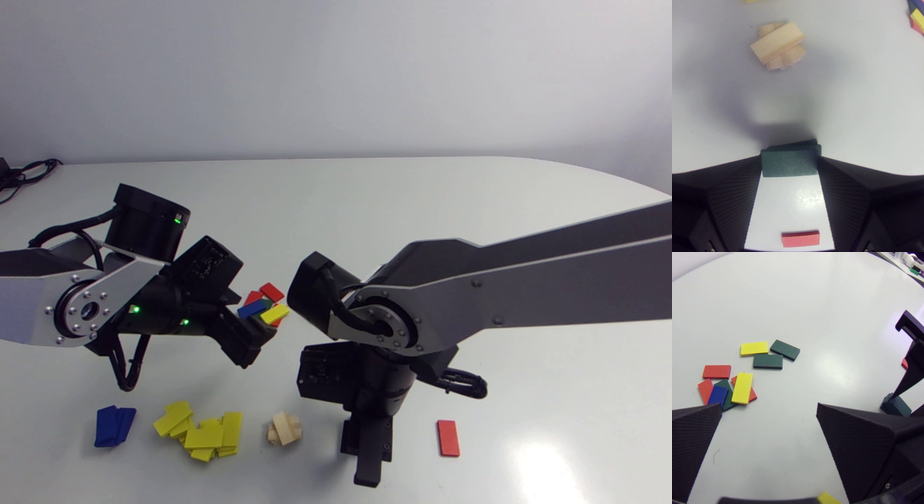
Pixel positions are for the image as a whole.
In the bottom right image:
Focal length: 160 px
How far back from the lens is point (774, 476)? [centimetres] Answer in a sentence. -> The distance between the camera and point (774, 476) comes out to 16.0 cm.
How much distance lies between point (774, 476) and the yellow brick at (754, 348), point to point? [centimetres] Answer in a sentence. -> The segment joining point (774, 476) and the yellow brick at (754, 348) has a length of 18.1 cm.
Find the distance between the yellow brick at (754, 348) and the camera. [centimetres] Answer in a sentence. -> The yellow brick at (754, 348) has a depth from the camera of 23.1 cm.
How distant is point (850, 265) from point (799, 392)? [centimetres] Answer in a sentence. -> The actual distance between point (799, 392) and point (850, 265) is close to 54.0 cm.
